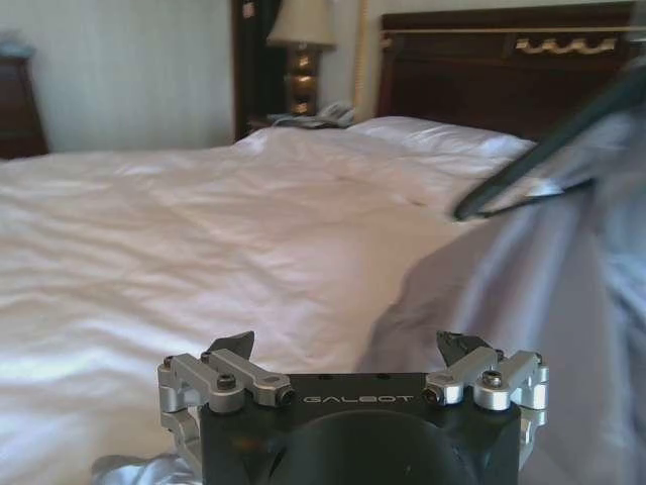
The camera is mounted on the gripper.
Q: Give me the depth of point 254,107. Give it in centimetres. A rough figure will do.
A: 368 centimetres
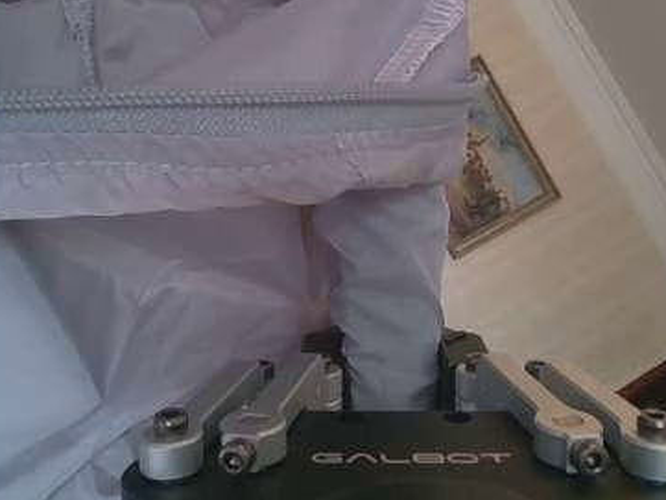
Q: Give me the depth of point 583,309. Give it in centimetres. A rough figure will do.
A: 358 centimetres
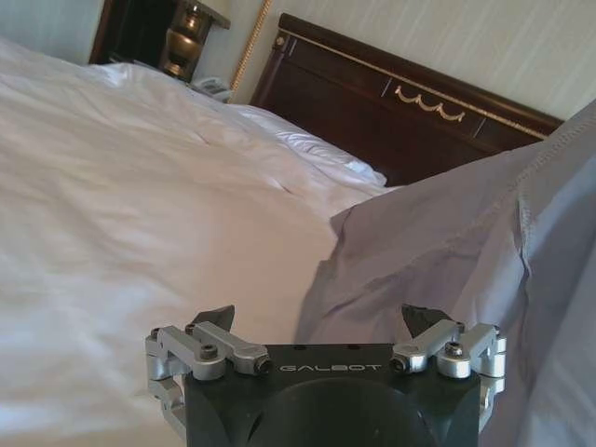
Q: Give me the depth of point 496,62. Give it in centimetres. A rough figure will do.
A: 162 centimetres
